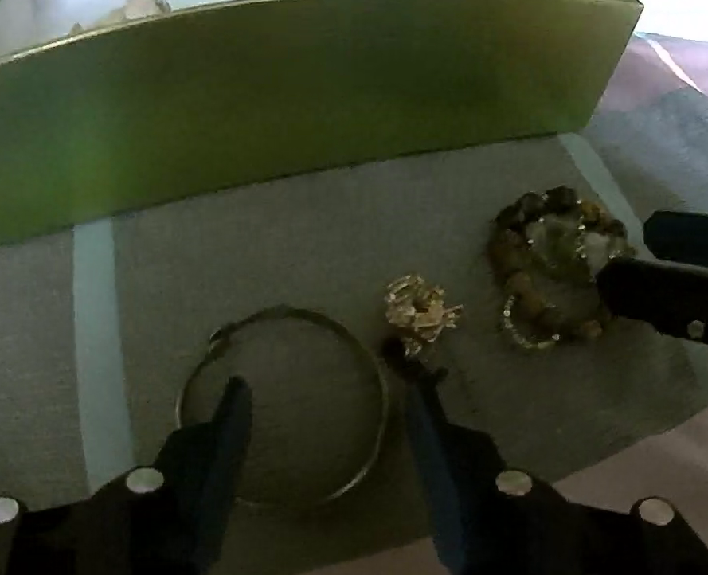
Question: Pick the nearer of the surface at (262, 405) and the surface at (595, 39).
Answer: surface at (262, 405)

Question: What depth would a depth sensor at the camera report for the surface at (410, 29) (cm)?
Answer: 13.0

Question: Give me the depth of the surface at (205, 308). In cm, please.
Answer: 14.4

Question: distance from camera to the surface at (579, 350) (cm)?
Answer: 15.0

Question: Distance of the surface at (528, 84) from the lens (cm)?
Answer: 16.9

